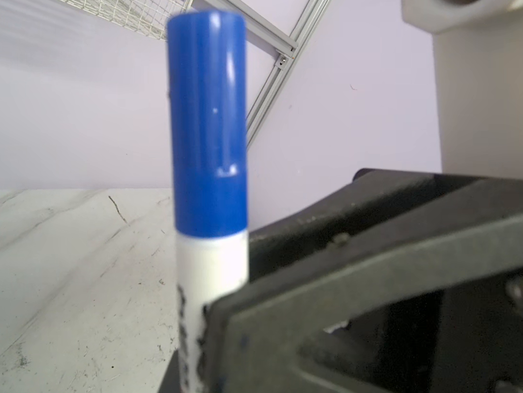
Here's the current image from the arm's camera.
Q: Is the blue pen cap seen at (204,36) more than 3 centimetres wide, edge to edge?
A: No.
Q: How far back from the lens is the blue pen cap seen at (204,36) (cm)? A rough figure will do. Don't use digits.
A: Five centimetres.
